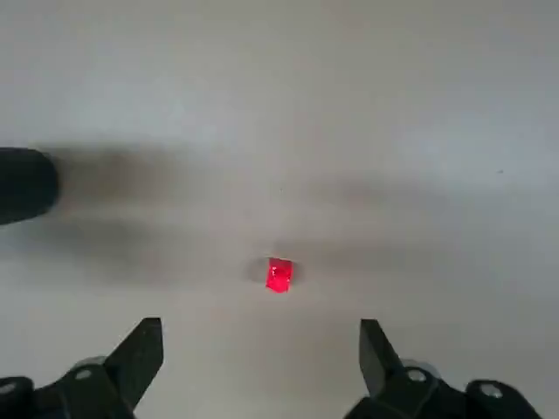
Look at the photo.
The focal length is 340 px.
The small loose red block at (279, 274) sits 424 millimeters from the camera.
The brown tabletop at (419, 104) sits 430 millimeters from the camera.
Pixel (438, 373) sits 491 millimeters from the camera.
Pixel (400, 74) sits 424 millimeters from the camera.
Pixel (287, 65) sits 423 millimeters from the camera.
